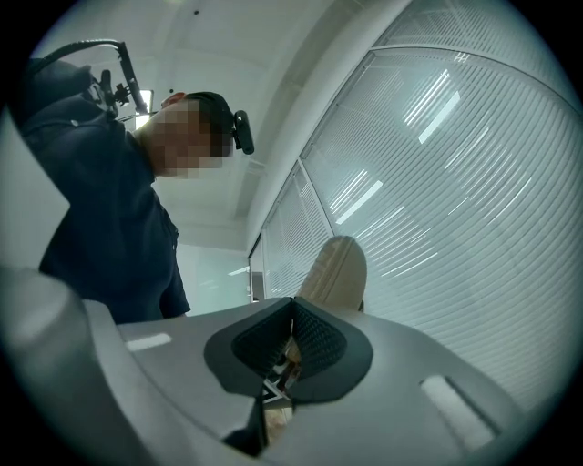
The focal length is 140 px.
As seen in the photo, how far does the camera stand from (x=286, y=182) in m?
1.401

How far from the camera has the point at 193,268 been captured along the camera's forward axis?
82.72 inches

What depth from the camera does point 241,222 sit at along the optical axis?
320.2 cm

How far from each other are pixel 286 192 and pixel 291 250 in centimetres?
65.4

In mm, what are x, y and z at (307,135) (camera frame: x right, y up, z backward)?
(132, 868, -1082)

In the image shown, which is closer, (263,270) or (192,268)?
(263,270)

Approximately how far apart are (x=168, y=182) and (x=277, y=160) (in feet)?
7.547

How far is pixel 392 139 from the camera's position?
1.513ft

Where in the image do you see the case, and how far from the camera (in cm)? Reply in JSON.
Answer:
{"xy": [339, 268], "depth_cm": 14.7}

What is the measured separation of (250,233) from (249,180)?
1.035 metres

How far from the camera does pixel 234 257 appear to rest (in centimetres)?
254.4

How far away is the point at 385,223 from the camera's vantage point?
0.480 meters

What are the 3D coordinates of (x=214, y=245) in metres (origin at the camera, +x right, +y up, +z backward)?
(-1.585, -0.271, -2.575)

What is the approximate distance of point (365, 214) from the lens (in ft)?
1.865

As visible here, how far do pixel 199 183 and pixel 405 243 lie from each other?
123.34 inches

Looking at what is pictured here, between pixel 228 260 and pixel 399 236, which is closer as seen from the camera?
pixel 399 236

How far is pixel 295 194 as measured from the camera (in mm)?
1228

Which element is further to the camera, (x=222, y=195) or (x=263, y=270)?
(x=222, y=195)
